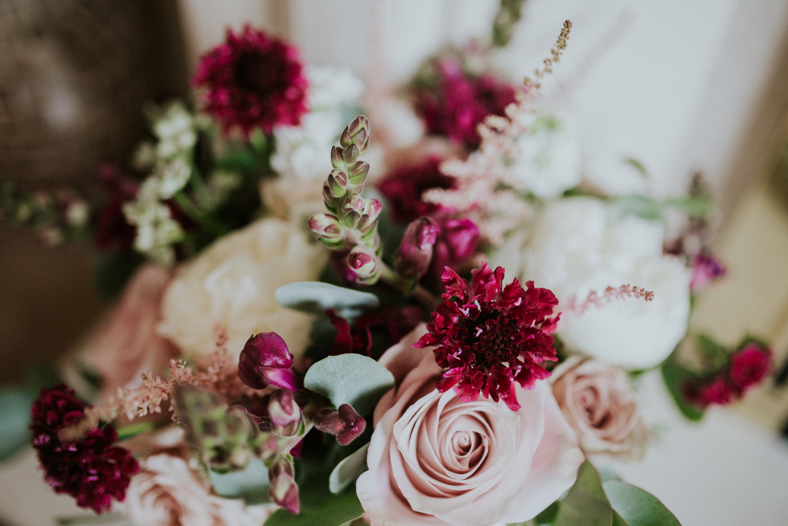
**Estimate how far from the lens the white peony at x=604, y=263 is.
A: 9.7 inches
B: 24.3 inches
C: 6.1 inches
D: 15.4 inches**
A

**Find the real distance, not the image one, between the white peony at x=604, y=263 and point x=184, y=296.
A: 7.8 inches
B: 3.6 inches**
A

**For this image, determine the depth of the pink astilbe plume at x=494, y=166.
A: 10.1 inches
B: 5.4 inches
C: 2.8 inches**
A

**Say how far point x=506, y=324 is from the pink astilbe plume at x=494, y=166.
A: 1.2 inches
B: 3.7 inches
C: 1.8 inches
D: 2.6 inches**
B

